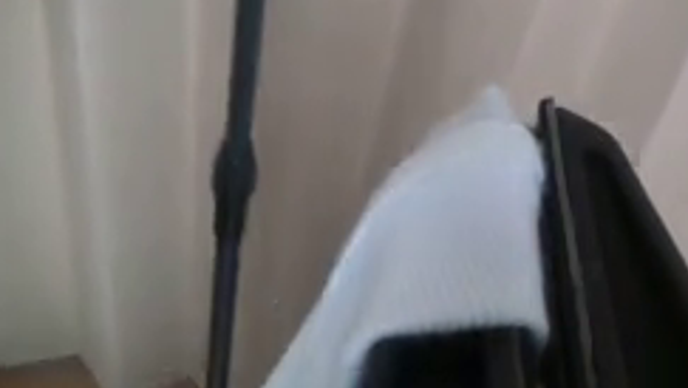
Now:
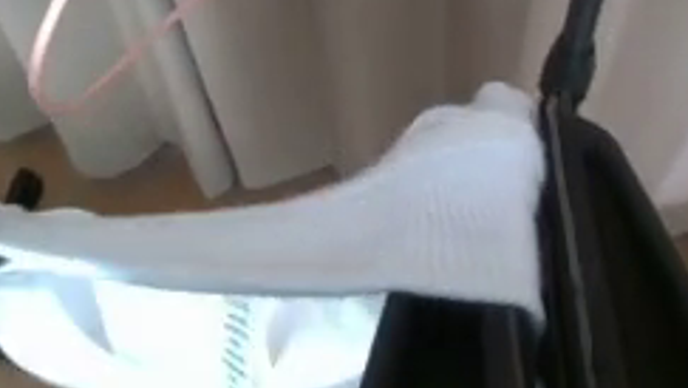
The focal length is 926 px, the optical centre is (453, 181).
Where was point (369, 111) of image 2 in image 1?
[114, 268]
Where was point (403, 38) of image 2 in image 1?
[152, 196]
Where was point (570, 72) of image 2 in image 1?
[228, 161]
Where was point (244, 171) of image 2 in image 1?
out of view
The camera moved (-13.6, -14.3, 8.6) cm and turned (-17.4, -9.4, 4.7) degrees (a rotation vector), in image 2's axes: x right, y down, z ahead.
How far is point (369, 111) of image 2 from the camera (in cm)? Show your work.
Match in image 1: (114, 268)
Lens distortion: small
Without the rotation = (114, 268) rotated by (17.4, 9.4, -4.7) degrees = (272, 7)
Parallax in y = 7 - 111 = -104 px
Pixels from centre = 7 - 181 = -174 px
Depth = (focal length × move down - pixels from centre × move ahead) / parallax = (926 × (-14.3) - (-174) × 8.6) / (-104) = (-13241.8 - (-1496.4)) / (-104) = -11745.4 / (-104) = 112.9 cm
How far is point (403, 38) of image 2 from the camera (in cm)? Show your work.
Match in image 1: (152, 196)
Lens distortion: small
Without the rotation = (152, 196) rotated by (17.4, 9.4, -4.7) degrees = (296, -69)
Parallax in x = 296 - 403 = -107 px
Pixels from centre = 296 - 453 = -157 px
Depth = (focal length × move right - pixels from centre × move ahead) / parallax = (926 × (-13.6) - (-157) × 8.6) / (-107) = (-12593.6 - (-1350.2)) / (-107) = -11243.4 / (-107) = 105.1 cm
